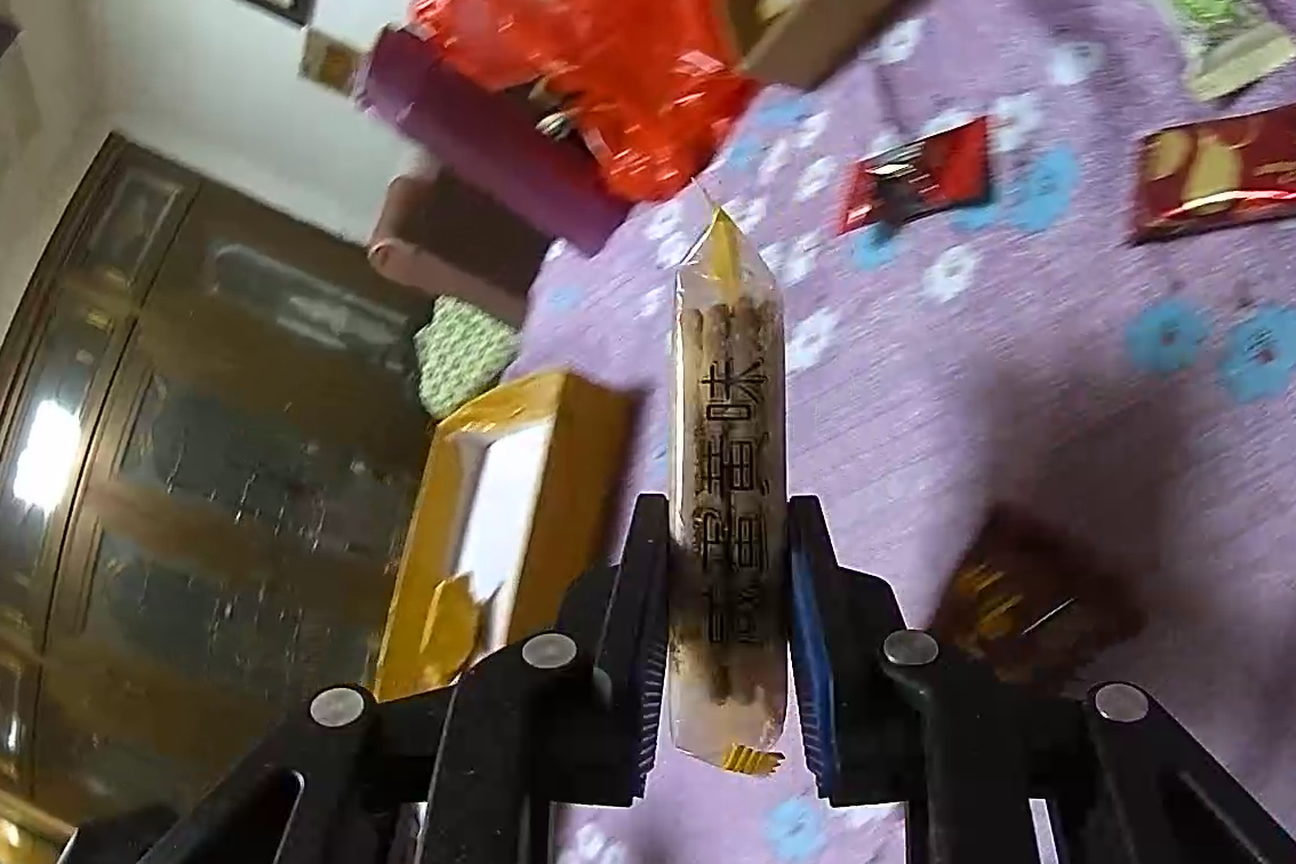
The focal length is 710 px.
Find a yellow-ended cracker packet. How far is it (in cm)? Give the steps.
Position in the image: (728, 440)
Edge pixels: (666, 491), (786, 491)
Size in pixels = 786 − 666 = 120 px
Real size ≈ 1.8 cm
Depth = focal length × real size ÷ size in pixels = 710 × 1.8 ÷ 120 = 10.7 cm
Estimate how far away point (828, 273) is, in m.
0.263
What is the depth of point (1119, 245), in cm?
15.9
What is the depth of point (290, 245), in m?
2.954
